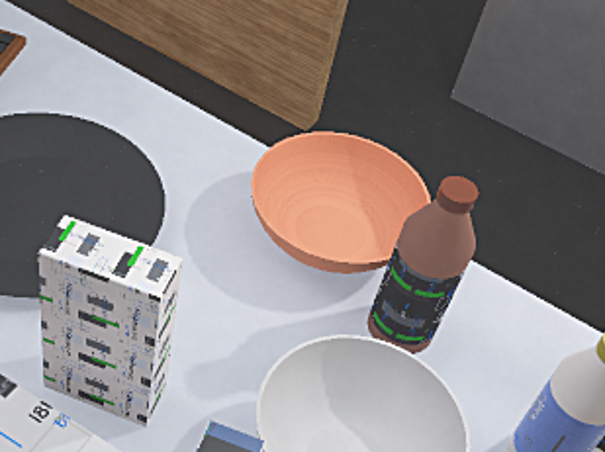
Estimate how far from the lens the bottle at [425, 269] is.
81.0 cm
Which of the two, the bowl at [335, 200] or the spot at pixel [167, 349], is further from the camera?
the bowl at [335, 200]
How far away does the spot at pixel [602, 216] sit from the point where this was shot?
238.2 cm
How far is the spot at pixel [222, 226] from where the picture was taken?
96.3 cm
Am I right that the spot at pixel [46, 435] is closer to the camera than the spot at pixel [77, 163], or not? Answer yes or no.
yes
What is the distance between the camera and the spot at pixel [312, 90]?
231.7 cm
